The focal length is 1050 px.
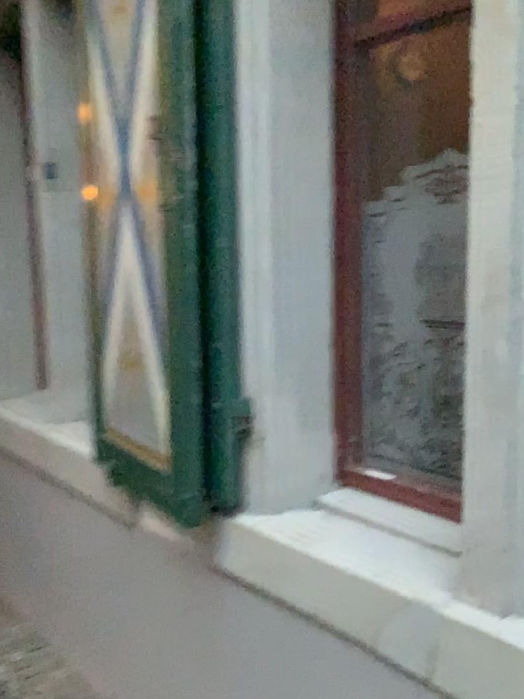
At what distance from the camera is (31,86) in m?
3.68

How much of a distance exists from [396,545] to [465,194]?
74cm

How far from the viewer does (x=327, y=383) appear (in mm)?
2395

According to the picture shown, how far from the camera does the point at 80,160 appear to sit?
2.85m

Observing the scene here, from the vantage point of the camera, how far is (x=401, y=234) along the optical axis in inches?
85.4

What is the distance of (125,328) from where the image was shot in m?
2.56

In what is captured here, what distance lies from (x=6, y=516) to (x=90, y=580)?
0.95 m

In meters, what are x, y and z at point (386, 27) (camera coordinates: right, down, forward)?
(0.28, -0.73, 2.41)

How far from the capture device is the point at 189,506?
235 cm

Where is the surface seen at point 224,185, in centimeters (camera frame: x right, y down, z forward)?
(-8, -35, 226)

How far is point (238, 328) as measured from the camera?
2294mm

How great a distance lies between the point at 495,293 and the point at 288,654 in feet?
3.11

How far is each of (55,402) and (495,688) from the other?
265cm

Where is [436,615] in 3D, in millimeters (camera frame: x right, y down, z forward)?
(282, 431, 1670)

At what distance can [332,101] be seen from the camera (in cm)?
235

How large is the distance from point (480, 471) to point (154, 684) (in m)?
1.50

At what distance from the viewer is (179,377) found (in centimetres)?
232
